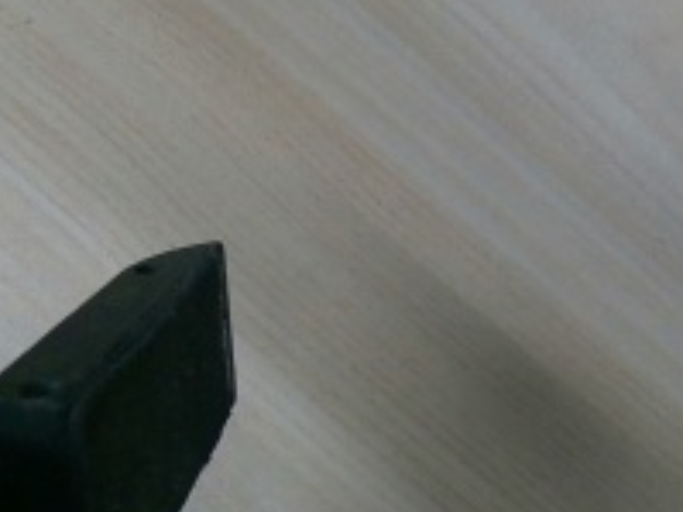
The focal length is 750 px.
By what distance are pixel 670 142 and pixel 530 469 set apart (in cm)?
7.1

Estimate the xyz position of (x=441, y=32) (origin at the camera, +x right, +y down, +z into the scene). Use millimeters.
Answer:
(21, -46, 150)

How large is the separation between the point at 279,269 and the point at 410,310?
2.6cm

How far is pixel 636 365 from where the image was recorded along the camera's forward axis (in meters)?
0.14

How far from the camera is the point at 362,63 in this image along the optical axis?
0.15m

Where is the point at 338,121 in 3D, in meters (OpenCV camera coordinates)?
(0.000, -0.027, 0.150)

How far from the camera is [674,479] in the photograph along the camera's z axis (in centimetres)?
13.7

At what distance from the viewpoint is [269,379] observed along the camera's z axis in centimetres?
14.7

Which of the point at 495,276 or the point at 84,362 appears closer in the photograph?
the point at 84,362

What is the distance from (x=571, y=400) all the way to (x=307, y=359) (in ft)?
0.17

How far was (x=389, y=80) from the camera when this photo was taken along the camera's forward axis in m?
0.15

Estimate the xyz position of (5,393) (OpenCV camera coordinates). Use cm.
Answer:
(-2.8, 1.1, 6.8)

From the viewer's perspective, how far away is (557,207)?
144 millimetres

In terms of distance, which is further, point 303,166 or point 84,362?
point 303,166

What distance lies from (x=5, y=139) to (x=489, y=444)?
11.1 centimetres

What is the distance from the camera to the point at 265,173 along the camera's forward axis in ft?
0.49

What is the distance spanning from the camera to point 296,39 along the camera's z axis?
0.502 feet

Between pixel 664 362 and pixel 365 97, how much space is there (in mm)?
79

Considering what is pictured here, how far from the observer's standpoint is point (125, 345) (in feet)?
0.25

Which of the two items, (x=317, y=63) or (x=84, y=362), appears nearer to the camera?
(x=84, y=362)

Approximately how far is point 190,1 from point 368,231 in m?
0.06
